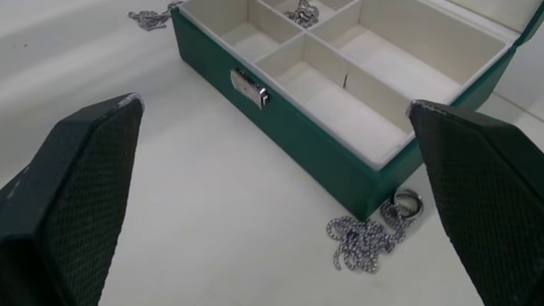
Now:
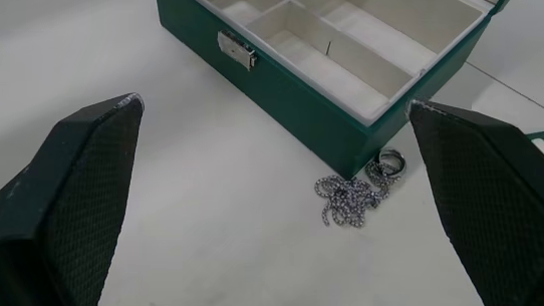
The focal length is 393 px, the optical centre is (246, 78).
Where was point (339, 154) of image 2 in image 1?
[351, 195]
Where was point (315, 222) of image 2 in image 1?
[325, 265]
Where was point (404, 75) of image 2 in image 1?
hidden
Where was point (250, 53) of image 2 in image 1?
[261, 92]
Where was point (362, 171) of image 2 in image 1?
[377, 212]
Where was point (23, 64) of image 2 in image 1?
[51, 99]
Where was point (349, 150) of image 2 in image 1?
[360, 193]
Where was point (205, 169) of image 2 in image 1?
[217, 206]
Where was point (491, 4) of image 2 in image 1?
[517, 34]
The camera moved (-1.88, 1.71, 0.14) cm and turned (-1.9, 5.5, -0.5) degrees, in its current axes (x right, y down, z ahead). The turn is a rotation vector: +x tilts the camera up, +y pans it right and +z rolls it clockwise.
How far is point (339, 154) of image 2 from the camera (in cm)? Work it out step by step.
In image 1: (351, 195)
Lens distortion: small
Without the rotation = (351, 195) rotated by (1.9, -5.5, 0.5) degrees = (310, 179)
Disparity in x = 310 - 339 = -29 px
Pixels from centre = 310 - 246 = 64 px
Depth = (focal length * move right - pixels from centre * move ahead) / disparity = (393 * (-1.88) - 64 * 0.14) / (-29) = (-738.84 - 8.96) / (-29) = -747.8 / (-29) = 25.8 cm
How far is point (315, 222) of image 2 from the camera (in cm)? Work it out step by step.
In image 1: (325, 265)
Lens distortion: small
Without the rotation = (325, 265) rotated by (1.9, -5.5, 0.5) degrees = (284, 247)
Disparity in x = 284 - 315 = -31 px
Pixels from centre = 284 - 246 = 38 px
Depth = (focal length * move right - pixels from centre * move ahead) / disparity = (393 * (-1.88) - 38 * 0.14) / (-31) = (-738.84 - 5.32) / (-31) = -744.16 / (-31) = 24.0 cm
